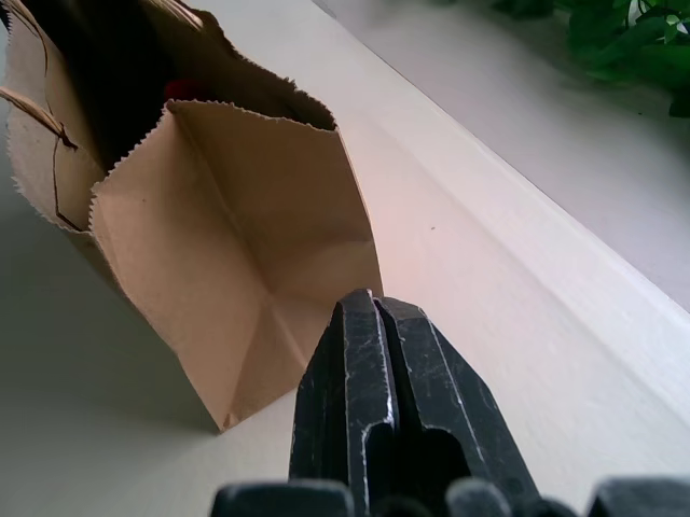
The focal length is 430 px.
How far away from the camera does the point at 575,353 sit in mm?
222

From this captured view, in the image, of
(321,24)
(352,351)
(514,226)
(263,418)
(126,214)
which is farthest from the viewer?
(321,24)

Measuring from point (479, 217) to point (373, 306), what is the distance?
20.9cm

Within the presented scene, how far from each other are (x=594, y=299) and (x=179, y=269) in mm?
224

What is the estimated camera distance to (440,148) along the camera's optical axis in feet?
1.00

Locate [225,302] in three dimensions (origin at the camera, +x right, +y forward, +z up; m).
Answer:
(-0.043, 0.161, -0.017)

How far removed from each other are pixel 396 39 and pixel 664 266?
27.7 centimetres

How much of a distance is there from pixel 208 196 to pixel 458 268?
16.1 cm

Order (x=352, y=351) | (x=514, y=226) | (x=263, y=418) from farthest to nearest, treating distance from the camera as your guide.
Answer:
1. (x=514, y=226)
2. (x=263, y=418)
3. (x=352, y=351)

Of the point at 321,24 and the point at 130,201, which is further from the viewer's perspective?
the point at 321,24

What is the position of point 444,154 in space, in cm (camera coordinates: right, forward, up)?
(7.4, 30.1, 7.4)

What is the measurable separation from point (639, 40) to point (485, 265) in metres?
0.24

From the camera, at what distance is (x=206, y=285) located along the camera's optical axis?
148 mm

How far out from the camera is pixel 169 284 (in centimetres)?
12.3

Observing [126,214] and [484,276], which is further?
[484,276]

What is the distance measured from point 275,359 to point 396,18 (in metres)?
0.35

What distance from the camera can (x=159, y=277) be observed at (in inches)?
4.61

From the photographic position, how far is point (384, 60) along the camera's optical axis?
14.17 inches

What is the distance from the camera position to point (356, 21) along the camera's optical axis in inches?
15.36

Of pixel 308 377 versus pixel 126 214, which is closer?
pixel 308 377

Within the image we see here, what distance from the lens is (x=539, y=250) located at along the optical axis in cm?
25.9

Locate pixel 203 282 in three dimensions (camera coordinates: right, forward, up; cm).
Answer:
(-4.7, 14.6, -0.8)

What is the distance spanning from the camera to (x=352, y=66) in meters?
0.35
